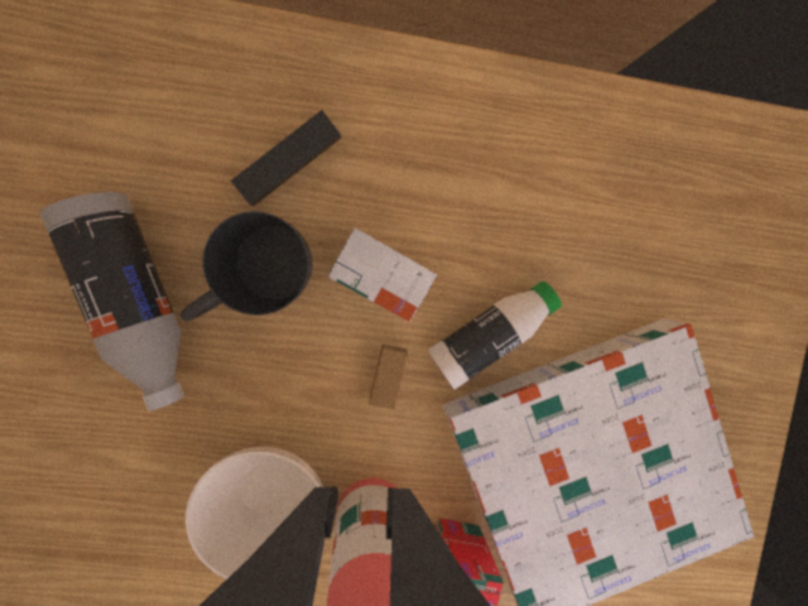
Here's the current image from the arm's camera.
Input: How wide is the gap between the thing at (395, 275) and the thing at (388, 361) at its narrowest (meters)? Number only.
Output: 0.029
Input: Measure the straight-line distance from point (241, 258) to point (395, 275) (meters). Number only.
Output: 0.141
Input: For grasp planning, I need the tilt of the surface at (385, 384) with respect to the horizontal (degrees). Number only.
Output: 0
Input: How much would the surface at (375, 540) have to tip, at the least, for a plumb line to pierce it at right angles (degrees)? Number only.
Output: 90
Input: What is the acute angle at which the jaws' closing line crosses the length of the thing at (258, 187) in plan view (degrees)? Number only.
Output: 39
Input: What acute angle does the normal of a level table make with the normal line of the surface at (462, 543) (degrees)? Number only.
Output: 90
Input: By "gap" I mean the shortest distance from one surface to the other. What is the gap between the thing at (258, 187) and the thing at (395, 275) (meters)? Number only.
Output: 0.072
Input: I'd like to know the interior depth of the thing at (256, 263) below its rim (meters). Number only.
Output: 0.072
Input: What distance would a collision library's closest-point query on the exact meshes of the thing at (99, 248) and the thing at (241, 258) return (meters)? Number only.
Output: 0.014
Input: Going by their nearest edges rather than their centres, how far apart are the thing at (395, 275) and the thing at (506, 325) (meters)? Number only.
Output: 0.033
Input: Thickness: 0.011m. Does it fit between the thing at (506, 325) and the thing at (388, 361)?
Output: yes
